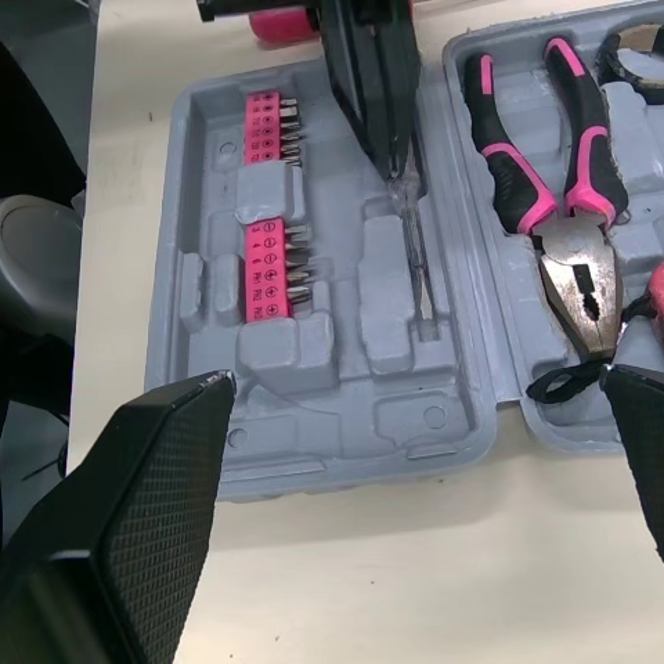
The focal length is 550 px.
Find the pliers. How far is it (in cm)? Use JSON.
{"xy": [577, 256], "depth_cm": 19.6}
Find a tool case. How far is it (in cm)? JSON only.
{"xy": [350, 401], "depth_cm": 19.3}
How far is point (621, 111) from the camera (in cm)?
22.6
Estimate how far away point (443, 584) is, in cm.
17.0
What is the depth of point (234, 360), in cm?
20.0
